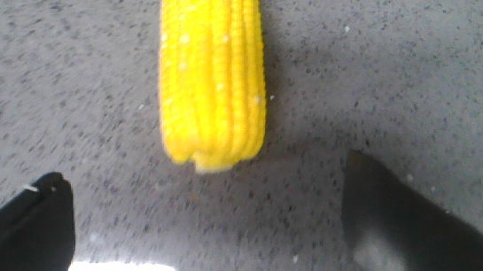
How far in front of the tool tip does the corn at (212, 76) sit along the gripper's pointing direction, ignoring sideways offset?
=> Approx. 8.6 cm.
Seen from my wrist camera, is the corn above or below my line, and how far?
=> 0.5 cm up.
